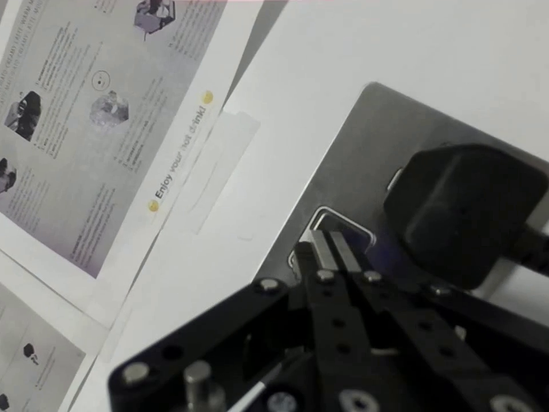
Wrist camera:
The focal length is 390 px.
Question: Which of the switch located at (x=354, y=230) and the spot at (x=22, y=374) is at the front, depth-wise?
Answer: The switch located at (x=354, y=230)

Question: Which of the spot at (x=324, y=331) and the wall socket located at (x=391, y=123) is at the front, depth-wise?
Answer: The spot at (x=324, y=331)

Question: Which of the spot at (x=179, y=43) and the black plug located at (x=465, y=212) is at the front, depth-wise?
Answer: The black plug located at (x=465, y=212)

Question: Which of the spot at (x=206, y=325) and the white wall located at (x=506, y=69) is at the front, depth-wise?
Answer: The spot at (x=206, y=325)

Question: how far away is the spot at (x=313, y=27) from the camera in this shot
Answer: Approx. 18 centimeters

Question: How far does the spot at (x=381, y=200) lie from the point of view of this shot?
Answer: Approx. 18 centimeters

